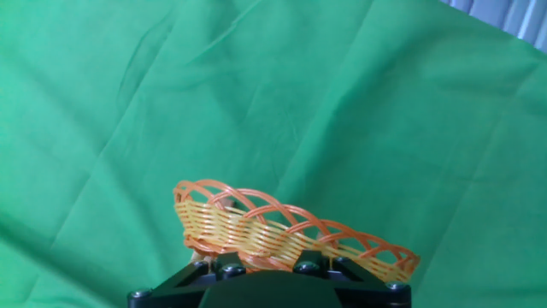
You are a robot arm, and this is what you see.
range to the spot at pixel <505, 272> - 42.5cm
range to the spot at pixel <47, 136> - 41.8cm
range to the spot at pixel <527, 235> - 42.6cm
range to the spot at pixel <184, 257> - 41.8cm
range to the spot at pixel <408, 272> - 31.6cm
range to the spot at pixel <69, 18> - 42.0cm
